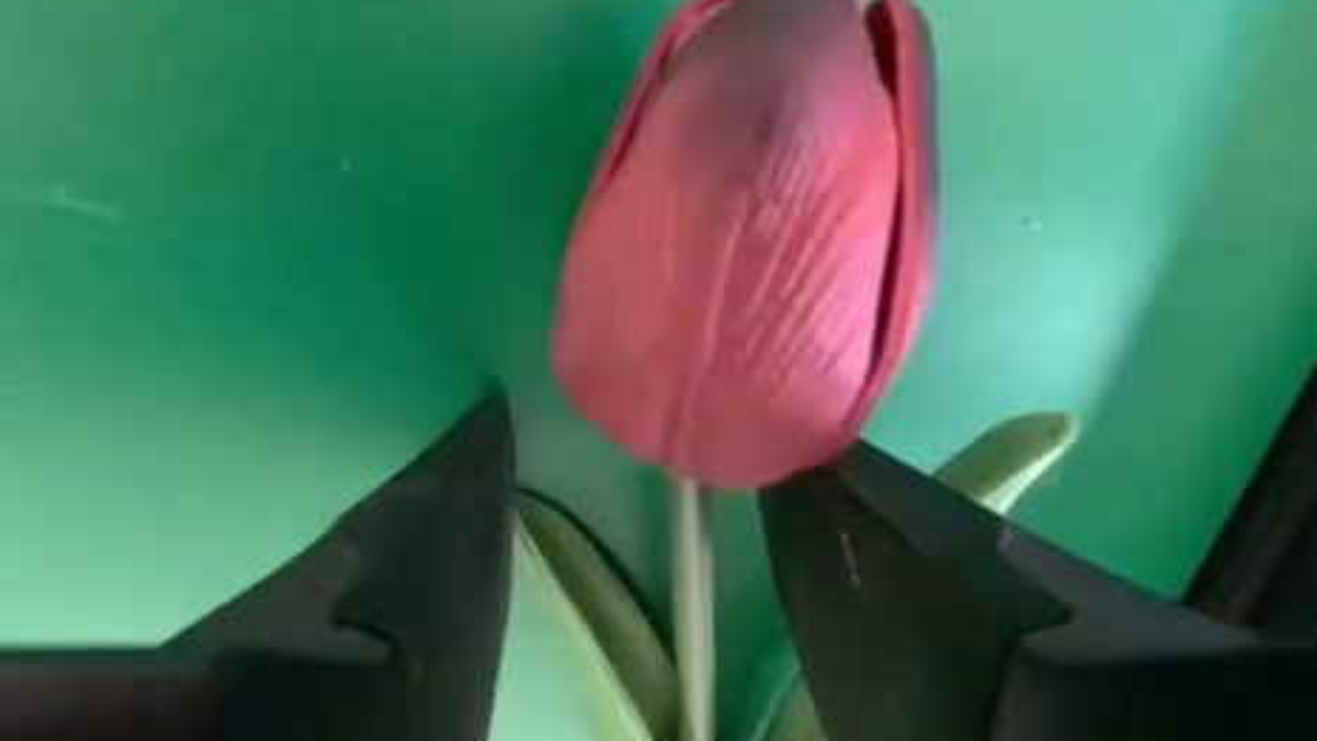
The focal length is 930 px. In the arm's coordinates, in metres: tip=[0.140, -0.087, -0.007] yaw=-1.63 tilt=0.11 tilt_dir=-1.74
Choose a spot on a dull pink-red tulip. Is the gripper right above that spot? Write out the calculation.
Dull pink-red tulip: at (750, 211)
Where the gripper would land: (627, 443)
Offset right in the image ≈ 0.003 m
Offset up in the image ≈ 0.036 m
Image right, in the arm's axes = (cos(yaw), sin(yaw)) = (cos(-1.63), sin(-1.63)) = (-0.059, -0.998)
Image up, in the arm's axes = (-sin(yaw), cos(yaw)) = (0.998, -0.059)
Move = offset right × image right + offset up × image up = 0.003 × (-0.059, -0.998) + 0.036 × (0.998, -0.059) = (0.036, -0.005) m
Goal = tip + move = (0.140, -0.087) + (0.036, -0.005) = (0.176, -0.092) m
Distance to move = √(0.036² + (-0.005)²) = 0.036 m
Lined up (within 0.02 m)? 0.036 ≥ 0.02, so no
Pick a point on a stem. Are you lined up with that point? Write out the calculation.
Stem: at (691, 608)
Where the gripper would land: (627, 443)
Offset right in the image ≈ 0.008 m
Offset up in the image ≈ -0.023 m
Image right, in the arm's axes = (cos(yaw), sin(yaw)) = (cos(-1.63), sin(-1.63)) = (-0.059, -0.998)
Image up, in the arm's axes = (-sin(yaw), cos(yaw)) = (0.998, -0.059)
Move = offset right × image right + offset up × image up = 0.008 × (-0.059, -0.998) + (-0.023) × (0.998, -0.059) = (-0.023, -0.007) m
Goal = tip + move = (0.140, -0.087) + (-0.023, -0.007) = (0.117, -0.094) m
Distance to move = √((-0.023)² + (-0.007)²) = 0.024 m
Lined up (within 0.02 m)? 0.024 ≥ 0.02, so no
